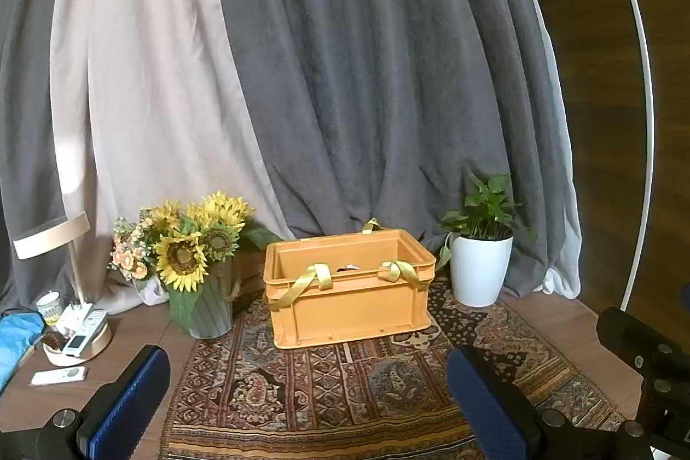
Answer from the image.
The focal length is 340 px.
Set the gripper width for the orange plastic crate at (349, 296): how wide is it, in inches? About 11.6in across.
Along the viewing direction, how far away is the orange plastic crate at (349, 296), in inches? Maybe 22.1in.
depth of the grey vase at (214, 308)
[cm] 61.7cm.
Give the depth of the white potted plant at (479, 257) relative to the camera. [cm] 59.3cm.
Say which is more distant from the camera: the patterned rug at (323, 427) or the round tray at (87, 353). The more distant is the round tray.
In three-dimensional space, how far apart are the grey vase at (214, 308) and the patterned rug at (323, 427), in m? Estimated: 0.312m.
